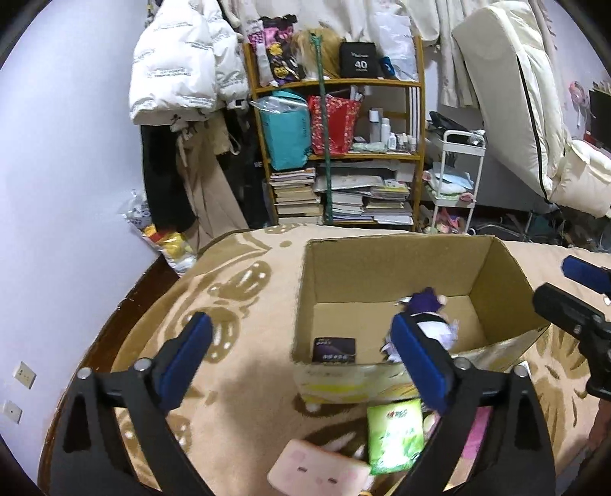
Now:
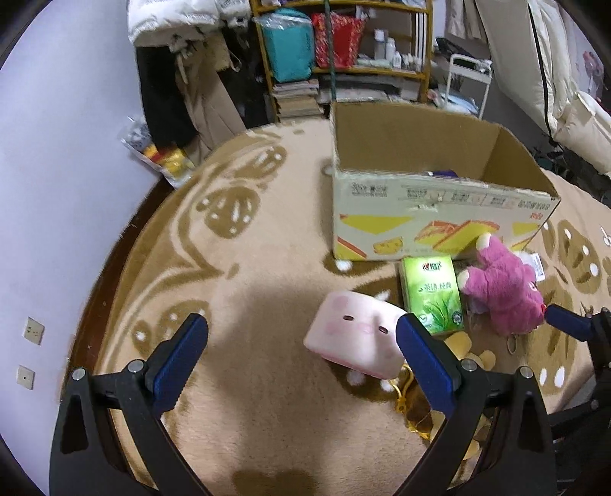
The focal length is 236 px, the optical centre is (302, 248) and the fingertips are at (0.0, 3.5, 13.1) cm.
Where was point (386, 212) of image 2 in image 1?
[343, 384]
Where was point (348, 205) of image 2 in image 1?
[306, 379]
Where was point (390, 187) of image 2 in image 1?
[345, 373]
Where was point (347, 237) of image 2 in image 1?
[311, 393]
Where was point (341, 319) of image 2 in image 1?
[296, 470]
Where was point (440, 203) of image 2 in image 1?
[402, 375]
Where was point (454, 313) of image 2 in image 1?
[414, 455]
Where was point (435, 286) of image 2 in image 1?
[397, 433]
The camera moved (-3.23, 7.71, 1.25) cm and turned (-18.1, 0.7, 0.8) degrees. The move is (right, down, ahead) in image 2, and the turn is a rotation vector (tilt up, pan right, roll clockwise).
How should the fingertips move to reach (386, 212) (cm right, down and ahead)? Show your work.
Same point in image 1: (343, 384)
Lens distortion: too large to triangulate
Estimated depth ≈ 17.1 cm
Right of the camera ≈ 6.4 cm
Down from the camera ≈ -2.8 cm
From the fingertips = (right, down, depth) − fingertips = (6.4, -2.8, 17.1) − (0.0, 3.5, 13.1) = (6.4, -6.3, 4.0) cm
Between the fingers? no
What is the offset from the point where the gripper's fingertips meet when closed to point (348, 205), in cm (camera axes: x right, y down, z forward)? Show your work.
Same point in image 1: (306, 379)
Lens distortion: too large to triangulate
Estimated depth ≈ 16.9 cm
Right of the camera ≈ 3.4 cm
Down from the camera ≈ -3.2 cm
From the fingertips = (right, down, depth) − fingertips = (3.4, -3.2, 16.9) − (0.0, 3.5, 13.1) = (3.4, -6.7, 3.8) cm
Between the fingers? no
